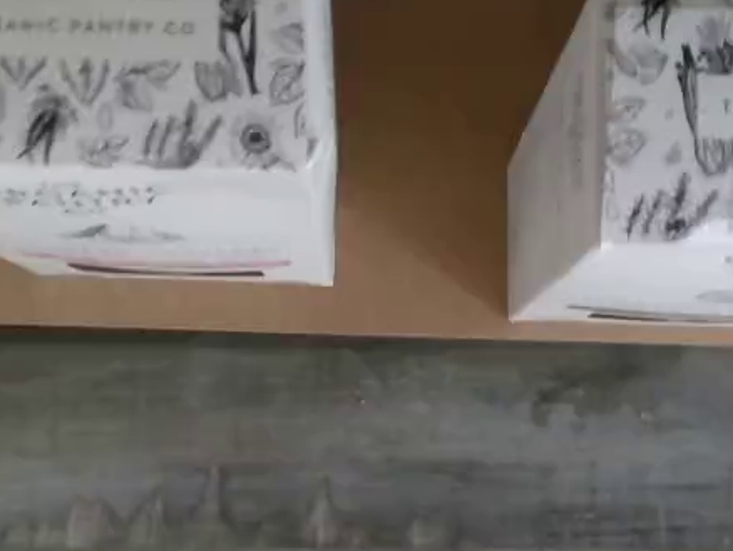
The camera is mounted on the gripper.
Of pixel (34, 101) and pixel (665, 499), the one with the larger depth is pixel (665, 499).
Looking through the camera, pixel (620, 463) is about 0.47 m away.
From the viewpoint, pixel (462, 523) is farther than pixel (19, 208) by approximately 0.20 m.
Pixel (626, 372) lies at roughly 0.48 m from the camera.
The distance from the camera to pixel (390, 267) is 0.42 m.
Between pixel (462, 523) and pixel (665, 499), the distance is 0.10 m.
Measured in 3D, the distance from pixel (34, 101) to pixel (620, 463) is 0.33 m.
The straight-line distance between pixel (626, 372) and pixel (390, 267) is 0.14 m.
